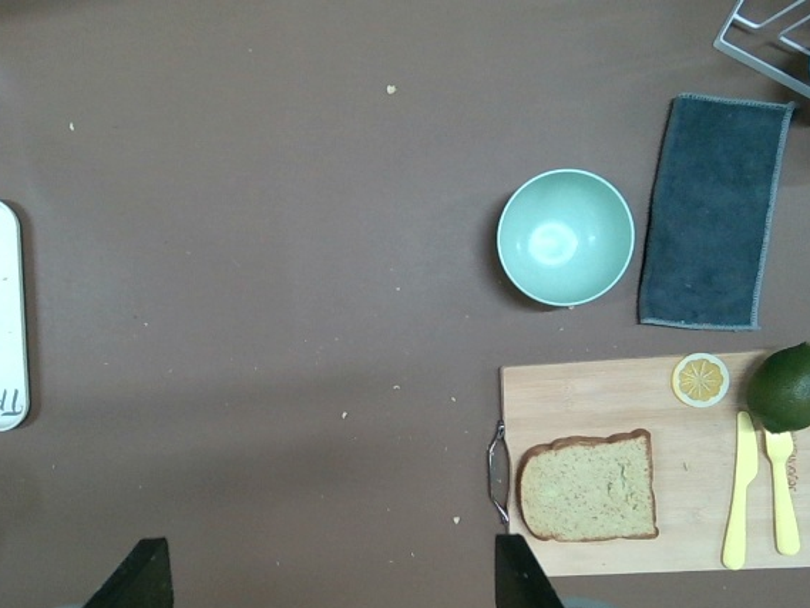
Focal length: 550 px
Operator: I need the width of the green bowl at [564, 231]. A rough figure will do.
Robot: around 13 cm
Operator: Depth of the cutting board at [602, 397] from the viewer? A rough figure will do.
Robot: around 59 cm
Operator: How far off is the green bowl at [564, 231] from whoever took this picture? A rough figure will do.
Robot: around 58 cm
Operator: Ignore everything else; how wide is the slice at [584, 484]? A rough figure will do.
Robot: around 14 cm
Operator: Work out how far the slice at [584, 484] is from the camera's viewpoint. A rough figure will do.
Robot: around 59 cm
